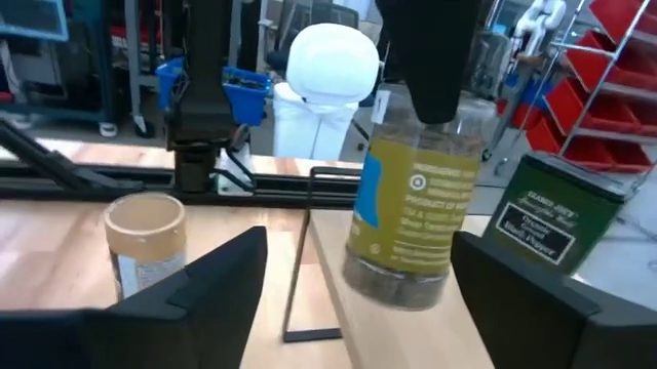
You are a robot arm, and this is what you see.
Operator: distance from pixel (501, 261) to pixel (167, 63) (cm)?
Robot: Just about 208.1 cm.
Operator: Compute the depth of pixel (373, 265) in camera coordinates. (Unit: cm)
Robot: It's 12.5 cm away.
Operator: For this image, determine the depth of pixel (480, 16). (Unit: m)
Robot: The depth is 0.102 m.
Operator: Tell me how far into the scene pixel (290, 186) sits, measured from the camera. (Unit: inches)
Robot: It's about 22.0 in away.
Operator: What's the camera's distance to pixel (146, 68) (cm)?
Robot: Roughly 222.0 cm.
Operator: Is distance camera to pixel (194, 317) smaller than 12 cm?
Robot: Yes.
